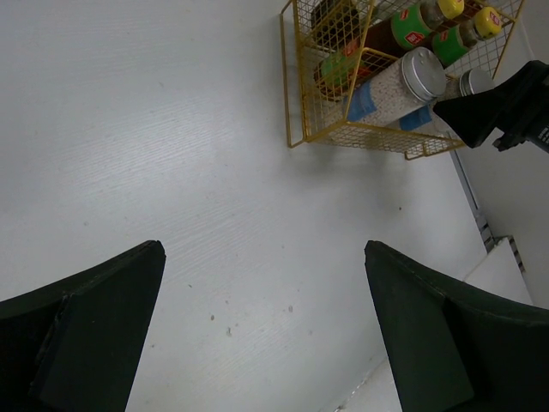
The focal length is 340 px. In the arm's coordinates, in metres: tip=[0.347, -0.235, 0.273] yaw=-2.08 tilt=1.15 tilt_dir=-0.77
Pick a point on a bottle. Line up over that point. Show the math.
Bottle: at (450, 45)
Spot straight below the gripper: (157, 265)
Gap right in the image ≈ 0.282 m
Gap up in the image ≈ 0.251 m
Image right, in the arm's axes = (cos(yaw), sin(yaw)) = (cos(-2.08), sin(-2.08)) = (-0.487, -0.873)
Image up, in the arm's axes = (-sin(yaw), cos(yaw)) = (0.873, -0.487)
Move = gap right * image right + gap up * image up = 0.282 * (-0.487, -0.873) + 0.251 * (0.873, -0.487) = (0.082, -0.368) m
New position = tip + move = (0.347, -0.235) + (0.082, -0.368) = (0.429, -0.603) m
Distance to move = sqrt(0.082^2 + (-0.368)^2) = 0.377 m
Lined up already (within 0.02 m)? 0.377 >= 0.02, so no
